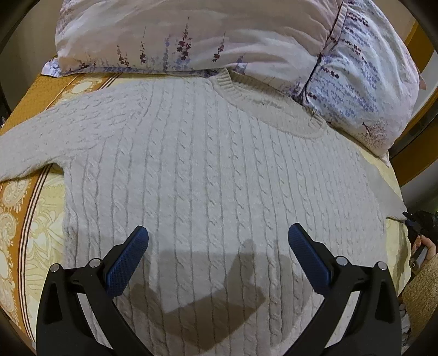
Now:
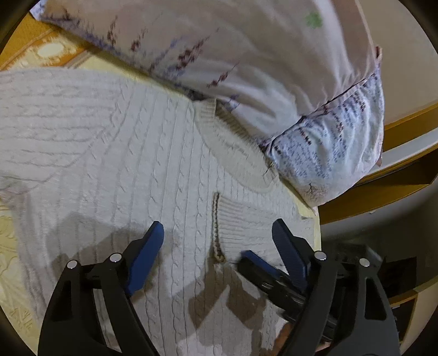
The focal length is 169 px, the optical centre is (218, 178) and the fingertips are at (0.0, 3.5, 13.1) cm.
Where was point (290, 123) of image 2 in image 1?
[308, 65]
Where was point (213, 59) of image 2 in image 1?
[203, 38]
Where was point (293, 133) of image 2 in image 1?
[318, 74]
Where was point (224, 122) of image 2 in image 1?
[245, 85]
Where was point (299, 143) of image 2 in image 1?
[328, 81]
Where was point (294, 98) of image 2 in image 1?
[293, 39]
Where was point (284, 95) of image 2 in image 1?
[281, 39]
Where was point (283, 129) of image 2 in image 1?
[305, 72]
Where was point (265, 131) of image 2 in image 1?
[287, 78]
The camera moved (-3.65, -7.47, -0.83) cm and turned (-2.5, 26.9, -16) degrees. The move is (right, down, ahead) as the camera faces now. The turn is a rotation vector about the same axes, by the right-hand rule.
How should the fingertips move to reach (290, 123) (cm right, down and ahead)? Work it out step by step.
In image 1: (308, 65)
Lens distortion: too large to triangulate
Estimated depth ≈ 27.5 cm
Right of the camera ≈ 13.0 cm
Down from the camera ≈ -9.9 cm
Offset = (right, down, depth) − fingertips = (13.0, -9.9, 27.5) − (0.0, 3.5, 13.1) = (13.0, -13.4, 14.4) cm
Between the fingers? no
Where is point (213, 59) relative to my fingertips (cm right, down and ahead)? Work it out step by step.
In image 1: (203, 38)
Lens distortion: too large to triangulate
Estimated depth ≈ 16.3 cm
Right of the camera ≈ -0.6 cm
Down from the camera ≈ -14.0 cm
Offset = (right, down, depth) − fingertips = (-0.6, -14.0, 16.3) − (0.0, 3.5, 13.1) = (-0.6, -17.5, 3.2) cm
Between the fingers? no
